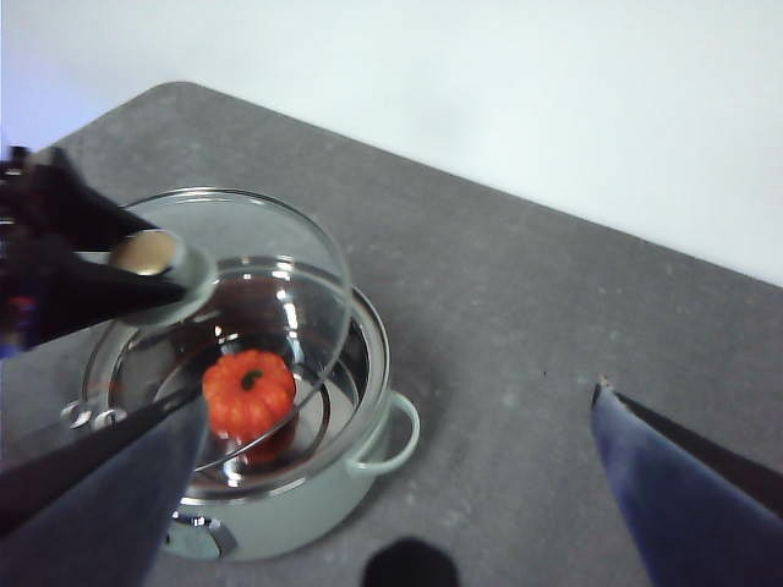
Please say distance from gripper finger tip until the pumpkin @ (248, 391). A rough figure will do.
0.35 m
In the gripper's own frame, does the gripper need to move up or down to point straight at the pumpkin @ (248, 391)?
down
